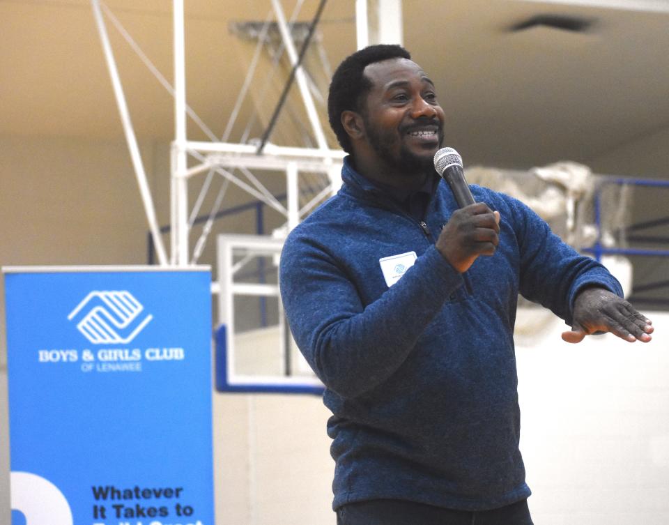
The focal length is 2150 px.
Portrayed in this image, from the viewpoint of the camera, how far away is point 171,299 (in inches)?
401

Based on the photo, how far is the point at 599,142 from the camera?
24.5m

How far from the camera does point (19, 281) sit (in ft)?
33.1

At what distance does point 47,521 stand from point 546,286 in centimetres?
642

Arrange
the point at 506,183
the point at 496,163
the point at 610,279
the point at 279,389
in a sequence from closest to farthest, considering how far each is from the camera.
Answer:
the point at 610,279 < the point at 279,389 < the point at 506,183 < the point at 496,163

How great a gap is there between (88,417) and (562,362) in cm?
558

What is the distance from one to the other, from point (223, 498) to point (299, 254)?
42.6 ft

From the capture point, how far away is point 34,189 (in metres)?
22.2

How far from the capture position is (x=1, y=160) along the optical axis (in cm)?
2217

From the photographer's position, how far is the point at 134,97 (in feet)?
68.5

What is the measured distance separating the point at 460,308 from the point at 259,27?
12.2 m

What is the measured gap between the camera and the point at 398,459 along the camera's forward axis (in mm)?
3396

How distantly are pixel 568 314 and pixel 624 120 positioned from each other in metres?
19.5

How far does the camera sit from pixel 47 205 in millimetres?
22203

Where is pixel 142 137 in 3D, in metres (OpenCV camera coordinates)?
(-2.08, -1.35, 23.28)

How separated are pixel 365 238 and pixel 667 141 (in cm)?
1996

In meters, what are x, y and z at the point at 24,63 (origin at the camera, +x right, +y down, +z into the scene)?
(-2.68, -1.71, 18.56)

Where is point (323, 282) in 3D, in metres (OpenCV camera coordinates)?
(-0.02, 0.03, 3.45)

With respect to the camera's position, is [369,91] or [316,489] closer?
[369,91]

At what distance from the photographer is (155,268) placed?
10203mm

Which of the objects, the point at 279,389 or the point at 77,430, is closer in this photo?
the point at 77,430

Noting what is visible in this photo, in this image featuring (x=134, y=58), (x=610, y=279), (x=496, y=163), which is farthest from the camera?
(x=496, y=163)

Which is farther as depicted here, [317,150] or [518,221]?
[317,150]
